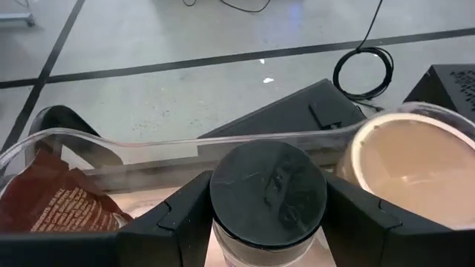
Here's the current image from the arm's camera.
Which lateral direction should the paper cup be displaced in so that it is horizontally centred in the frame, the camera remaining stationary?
Left

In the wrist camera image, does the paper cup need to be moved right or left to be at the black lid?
Left

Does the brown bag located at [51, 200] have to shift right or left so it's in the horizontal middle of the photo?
Right

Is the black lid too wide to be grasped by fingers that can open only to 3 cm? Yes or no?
Yes

